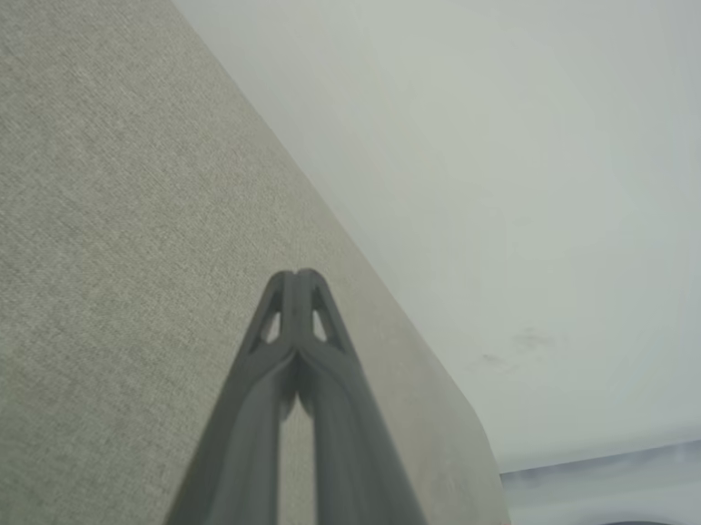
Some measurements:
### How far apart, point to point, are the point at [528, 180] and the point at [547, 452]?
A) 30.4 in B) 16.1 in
A

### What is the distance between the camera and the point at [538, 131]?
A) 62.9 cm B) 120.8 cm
A

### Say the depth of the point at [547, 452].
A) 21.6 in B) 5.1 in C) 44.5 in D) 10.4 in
C

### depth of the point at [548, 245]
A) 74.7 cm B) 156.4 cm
A

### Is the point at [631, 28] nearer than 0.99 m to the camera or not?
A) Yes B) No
A

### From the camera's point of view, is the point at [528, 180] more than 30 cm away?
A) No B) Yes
B

